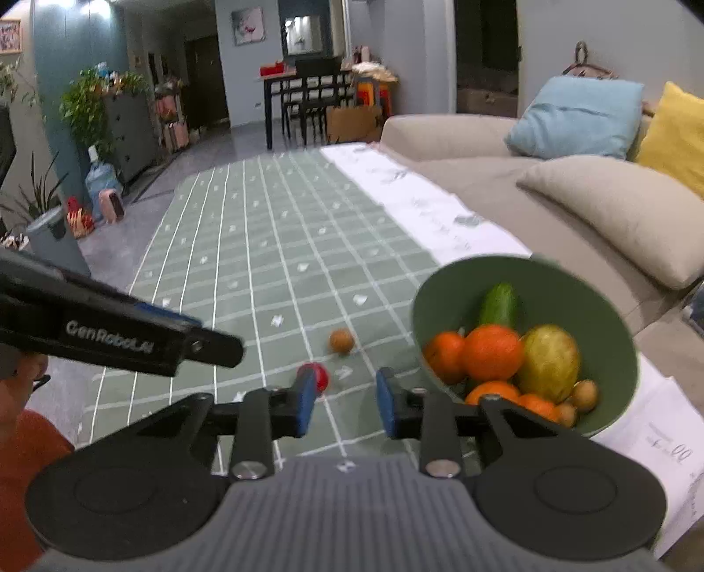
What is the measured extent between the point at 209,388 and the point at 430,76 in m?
2.526

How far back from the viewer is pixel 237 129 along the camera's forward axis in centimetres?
415.8

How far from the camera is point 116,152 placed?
2077 millimetres

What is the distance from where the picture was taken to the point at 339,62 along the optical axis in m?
2.401

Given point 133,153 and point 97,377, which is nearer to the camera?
point 97,377

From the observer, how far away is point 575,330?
25.4cm

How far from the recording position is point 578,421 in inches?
8.03

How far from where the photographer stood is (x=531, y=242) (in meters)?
0.455

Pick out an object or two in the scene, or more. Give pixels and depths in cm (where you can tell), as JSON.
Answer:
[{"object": "small brown fruit", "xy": [341, 340], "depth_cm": 30.1}, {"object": "green bowl", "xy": [616, 325], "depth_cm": 20.9}, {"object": "small red fruit", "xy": [320, 375]}, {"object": "yellow-green fruit", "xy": [549, 361], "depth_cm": 21.3}]

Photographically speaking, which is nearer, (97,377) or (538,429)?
(538,429)

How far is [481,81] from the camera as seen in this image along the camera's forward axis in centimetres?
353.0

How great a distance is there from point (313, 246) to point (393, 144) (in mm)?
698

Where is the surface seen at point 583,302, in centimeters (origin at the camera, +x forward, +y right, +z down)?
(24.7, 21.6, 0.5)

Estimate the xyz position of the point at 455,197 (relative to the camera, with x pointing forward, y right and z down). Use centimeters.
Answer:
(59.8, 20.9, -19.2)

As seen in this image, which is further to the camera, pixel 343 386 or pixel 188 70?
pixel 188 70

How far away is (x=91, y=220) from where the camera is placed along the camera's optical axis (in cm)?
177.5

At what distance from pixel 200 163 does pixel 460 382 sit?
3312 millimetres

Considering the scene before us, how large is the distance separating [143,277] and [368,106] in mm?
2414
